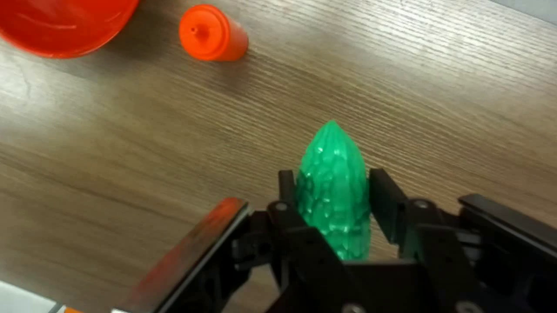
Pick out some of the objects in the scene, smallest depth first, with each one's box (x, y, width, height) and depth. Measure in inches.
1. orange toy bottle: [179, 4, 69, 57]; 8.3 in
2. red bowl: [0, 0, 139, 58]; 11.1 in

